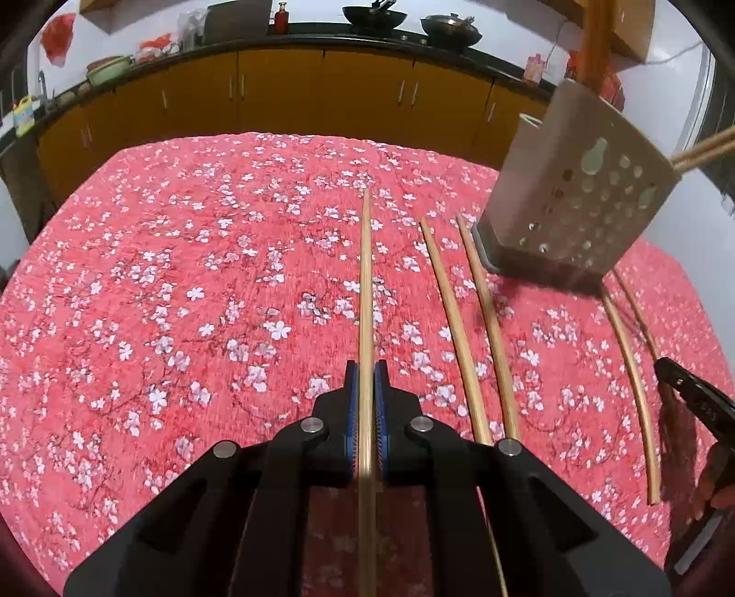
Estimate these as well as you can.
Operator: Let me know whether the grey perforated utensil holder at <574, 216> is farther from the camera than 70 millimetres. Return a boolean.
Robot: True
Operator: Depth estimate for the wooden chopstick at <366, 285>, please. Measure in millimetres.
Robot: 157 millimetres.
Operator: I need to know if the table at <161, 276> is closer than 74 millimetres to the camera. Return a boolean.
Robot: False
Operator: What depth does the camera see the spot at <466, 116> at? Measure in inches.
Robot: 41.9 inches.
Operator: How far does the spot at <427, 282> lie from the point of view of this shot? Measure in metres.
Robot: 0.173 metres.
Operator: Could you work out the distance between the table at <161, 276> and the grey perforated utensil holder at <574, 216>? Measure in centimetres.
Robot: 26.9 centimetres.
